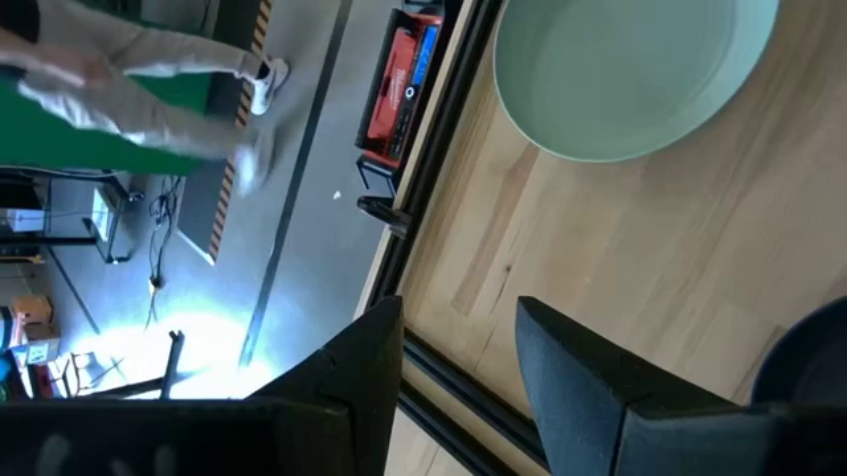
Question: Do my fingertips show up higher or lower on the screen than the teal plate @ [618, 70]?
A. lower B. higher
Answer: A

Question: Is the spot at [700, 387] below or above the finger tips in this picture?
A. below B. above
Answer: A

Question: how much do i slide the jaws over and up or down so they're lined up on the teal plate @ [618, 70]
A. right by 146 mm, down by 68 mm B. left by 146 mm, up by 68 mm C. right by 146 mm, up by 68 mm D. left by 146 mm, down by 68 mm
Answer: C

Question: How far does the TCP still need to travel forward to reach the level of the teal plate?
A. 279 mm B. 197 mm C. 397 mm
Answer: A

